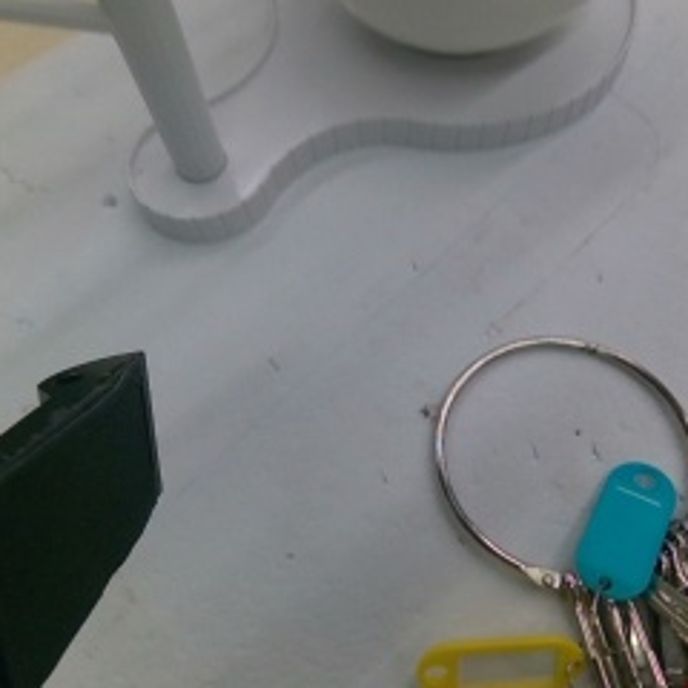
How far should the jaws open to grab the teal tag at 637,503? About 2 cm, judging by the image.
